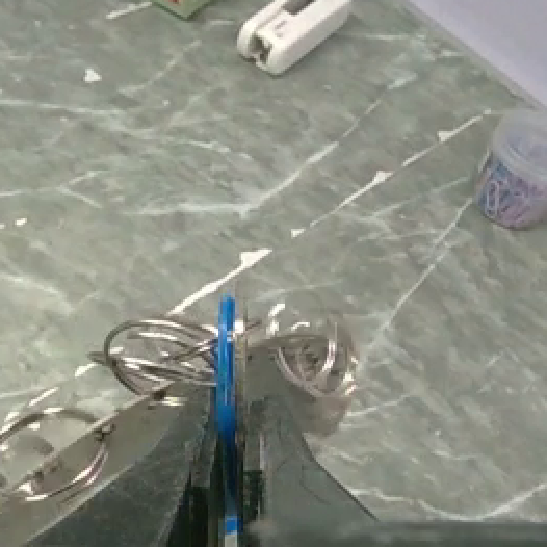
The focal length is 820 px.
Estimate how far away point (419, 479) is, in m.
0.433
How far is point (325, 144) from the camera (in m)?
0.563
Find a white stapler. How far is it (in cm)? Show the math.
Position in the image: (294, 23)
Edges: (276, 0), (313, 47)
Apparent span = √((313 - 276)² + (47 - 0)²) = 60 px
Physical span ≈ 4.4 cm
Distance = focal length · physical span / apparent span = 820 · 4.4 / 60 = 60.1 cm
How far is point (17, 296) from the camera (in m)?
0.445
